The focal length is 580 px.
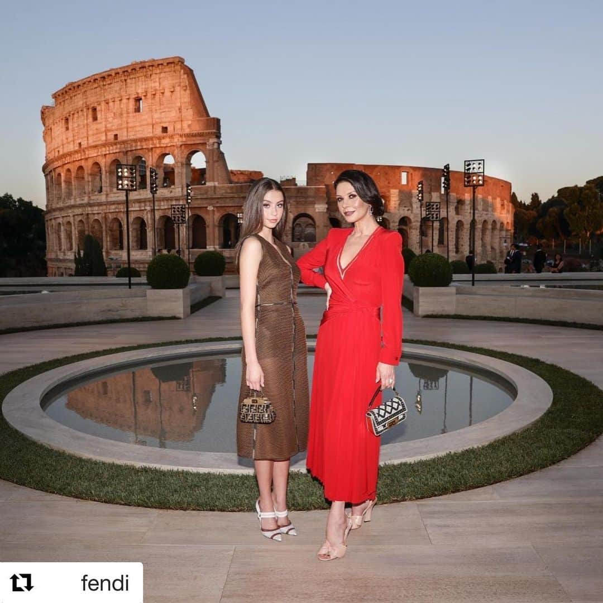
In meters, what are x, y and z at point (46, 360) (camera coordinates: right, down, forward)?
(-3.93, 0.91, 8.92)

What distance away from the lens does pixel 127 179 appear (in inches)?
832

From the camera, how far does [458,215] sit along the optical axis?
179ft

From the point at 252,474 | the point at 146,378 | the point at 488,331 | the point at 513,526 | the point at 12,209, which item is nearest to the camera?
the point at 513,526

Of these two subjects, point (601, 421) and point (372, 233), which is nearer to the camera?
point (372, 233)

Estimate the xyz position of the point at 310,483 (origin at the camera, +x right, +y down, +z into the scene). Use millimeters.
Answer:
(64, 1253, 3988)

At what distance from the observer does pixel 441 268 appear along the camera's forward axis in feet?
47.3

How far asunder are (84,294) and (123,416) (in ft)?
40.4

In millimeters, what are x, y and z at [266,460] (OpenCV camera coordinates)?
(-199, 891, 3246)

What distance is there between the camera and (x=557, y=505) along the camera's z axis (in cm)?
368

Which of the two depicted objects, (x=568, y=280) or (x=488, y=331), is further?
(x=568, y=280)

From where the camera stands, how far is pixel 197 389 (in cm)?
712

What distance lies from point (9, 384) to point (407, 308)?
11.4m

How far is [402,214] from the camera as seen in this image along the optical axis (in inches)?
1953

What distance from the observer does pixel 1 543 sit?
322 centimetres

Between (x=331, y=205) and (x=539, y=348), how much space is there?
37.7 metres

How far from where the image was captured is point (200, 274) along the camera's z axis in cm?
2108

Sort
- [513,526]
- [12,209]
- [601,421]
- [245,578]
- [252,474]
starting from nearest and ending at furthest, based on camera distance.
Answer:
[245,578] → [513,526] → [252,474] → [601,421] → [12,209]

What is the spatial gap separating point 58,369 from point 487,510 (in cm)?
592

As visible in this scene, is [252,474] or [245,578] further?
[252,474]

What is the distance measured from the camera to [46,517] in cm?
353

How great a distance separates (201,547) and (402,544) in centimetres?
109

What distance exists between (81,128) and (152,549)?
54.4 meters
